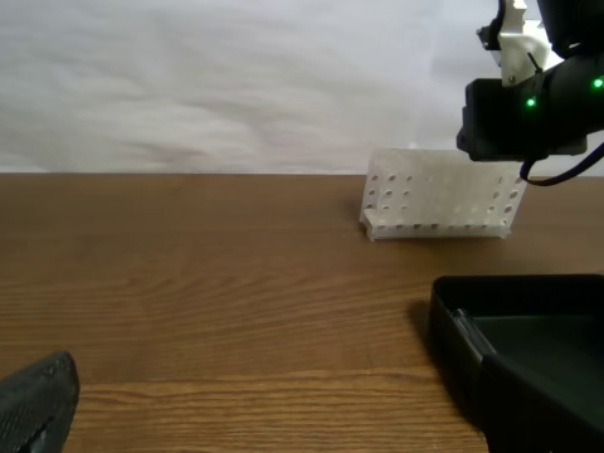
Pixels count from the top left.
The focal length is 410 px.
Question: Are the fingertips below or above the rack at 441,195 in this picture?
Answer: Below

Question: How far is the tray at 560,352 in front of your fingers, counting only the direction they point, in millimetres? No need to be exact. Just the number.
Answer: 190

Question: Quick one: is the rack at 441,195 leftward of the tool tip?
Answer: No

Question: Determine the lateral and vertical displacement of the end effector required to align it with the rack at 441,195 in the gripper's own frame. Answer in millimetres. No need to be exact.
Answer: right: 181, down: 100

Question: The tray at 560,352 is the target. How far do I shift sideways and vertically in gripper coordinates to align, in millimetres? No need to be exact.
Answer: right: 233, down: 168

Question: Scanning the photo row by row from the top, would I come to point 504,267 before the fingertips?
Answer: Yes

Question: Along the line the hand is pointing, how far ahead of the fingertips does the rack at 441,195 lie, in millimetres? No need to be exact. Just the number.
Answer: 370

